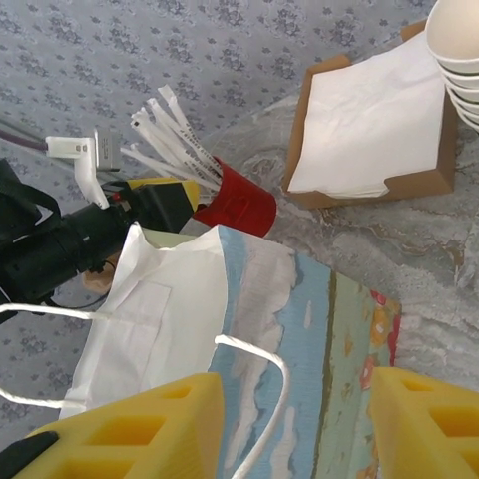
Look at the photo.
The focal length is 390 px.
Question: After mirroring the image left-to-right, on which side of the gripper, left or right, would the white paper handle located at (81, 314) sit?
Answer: Right

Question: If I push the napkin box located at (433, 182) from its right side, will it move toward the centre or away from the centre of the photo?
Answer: Toward the centre

